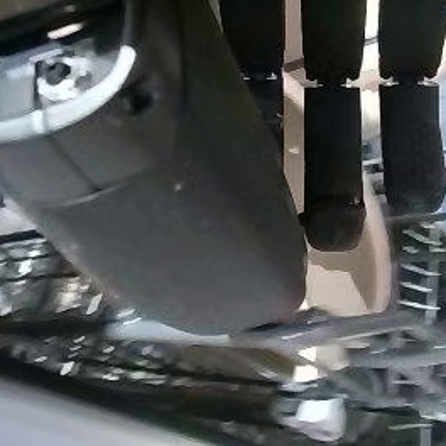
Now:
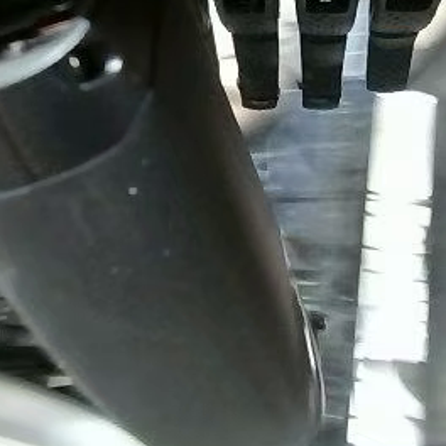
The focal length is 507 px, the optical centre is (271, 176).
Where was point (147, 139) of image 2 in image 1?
on the gripper
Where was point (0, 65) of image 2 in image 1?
moved
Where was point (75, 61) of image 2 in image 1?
moved
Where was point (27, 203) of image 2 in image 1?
on the gripper
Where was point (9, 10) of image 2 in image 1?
on the gripper
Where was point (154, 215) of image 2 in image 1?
on the gripper
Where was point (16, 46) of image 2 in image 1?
moved
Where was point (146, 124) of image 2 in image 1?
on the gripper
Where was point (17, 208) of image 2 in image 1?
on the gripper
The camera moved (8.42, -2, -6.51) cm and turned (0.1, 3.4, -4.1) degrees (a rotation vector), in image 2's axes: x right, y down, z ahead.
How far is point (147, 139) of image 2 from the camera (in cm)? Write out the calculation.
Same point in image 1: it moves with the camera, so can't triangulate
Depth ≈ 6.2 cm
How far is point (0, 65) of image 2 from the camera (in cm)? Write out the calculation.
Same point in image 1: it moved, so can't triangulate
Depth ≈ 5.4 cm
